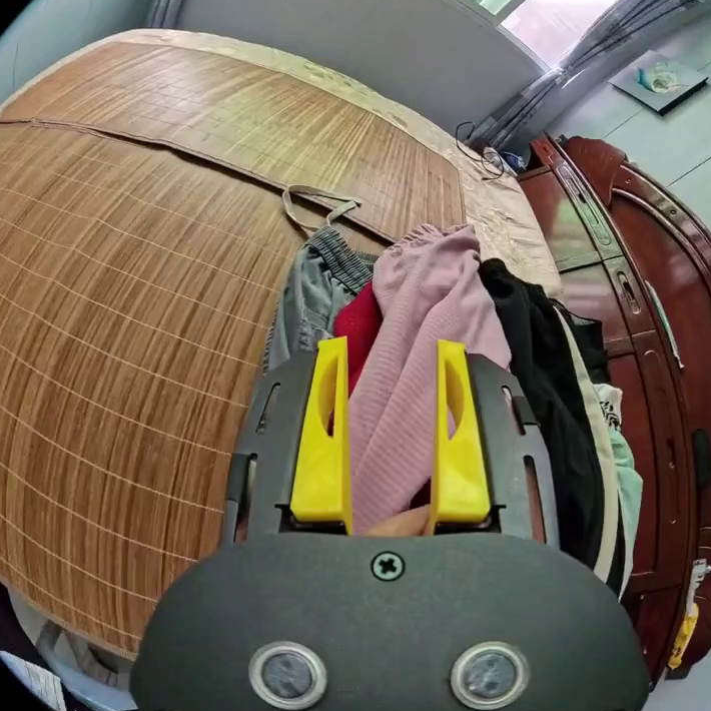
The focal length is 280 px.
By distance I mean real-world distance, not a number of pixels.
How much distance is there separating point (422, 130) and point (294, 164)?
93.8cm

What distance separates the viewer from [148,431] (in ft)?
1.124

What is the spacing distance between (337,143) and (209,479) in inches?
37.73

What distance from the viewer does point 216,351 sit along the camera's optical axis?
0.428 m

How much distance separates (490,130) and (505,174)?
0.800m

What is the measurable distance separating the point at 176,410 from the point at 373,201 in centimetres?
68.6

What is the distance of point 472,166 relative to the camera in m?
1.220

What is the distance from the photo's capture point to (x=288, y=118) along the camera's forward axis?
71.8cm

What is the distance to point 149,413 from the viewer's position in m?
0.351

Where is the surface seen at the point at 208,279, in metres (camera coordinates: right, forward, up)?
(-0.263, 0.459, 0.132)

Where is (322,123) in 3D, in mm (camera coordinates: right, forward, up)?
(-141, 783, 795)

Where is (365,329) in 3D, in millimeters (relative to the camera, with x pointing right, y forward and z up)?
(13, 390, 36)

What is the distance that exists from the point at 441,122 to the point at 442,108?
0.395 ft

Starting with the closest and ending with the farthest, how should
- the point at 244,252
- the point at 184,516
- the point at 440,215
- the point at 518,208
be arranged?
the point at 184,516 → the point at 244,252 → the point at 440,215 → the point at 518,208

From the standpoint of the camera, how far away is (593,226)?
3.266 feet

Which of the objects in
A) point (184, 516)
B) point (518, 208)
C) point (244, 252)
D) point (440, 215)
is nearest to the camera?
point (184, 516)

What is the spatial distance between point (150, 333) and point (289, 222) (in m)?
0.363

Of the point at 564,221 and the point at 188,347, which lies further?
the point at 564,221

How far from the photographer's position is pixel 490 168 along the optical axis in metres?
1.310

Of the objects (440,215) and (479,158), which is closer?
(440,215)

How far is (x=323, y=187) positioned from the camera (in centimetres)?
65.6

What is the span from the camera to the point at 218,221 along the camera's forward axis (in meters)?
0.502

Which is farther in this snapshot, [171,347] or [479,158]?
[479,158]
